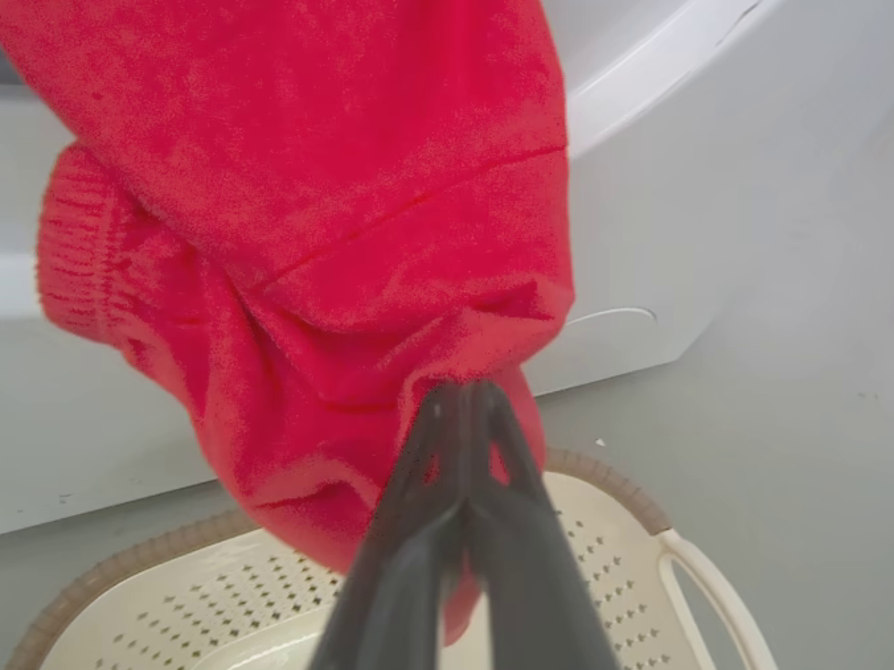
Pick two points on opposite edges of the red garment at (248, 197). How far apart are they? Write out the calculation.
True size ≈ 13.1 cm
Edges: (38, 267), (563, 93)
Apparent size = √((563 − 38)² + (267 − 93)²) = 553 px
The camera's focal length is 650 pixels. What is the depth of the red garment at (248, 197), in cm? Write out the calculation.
Depth = focal length × true size ÷ apparent size = 650 × 13.1 ÷ 553 = 15.4 cm
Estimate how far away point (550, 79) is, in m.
0.159
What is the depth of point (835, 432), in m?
0.527
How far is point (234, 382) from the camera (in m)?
0.149
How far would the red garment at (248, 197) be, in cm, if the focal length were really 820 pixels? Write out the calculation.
Depth = focal length × true size ÷ apparent size = 820 × 13.1 ÷ 553 = 19.4 cm
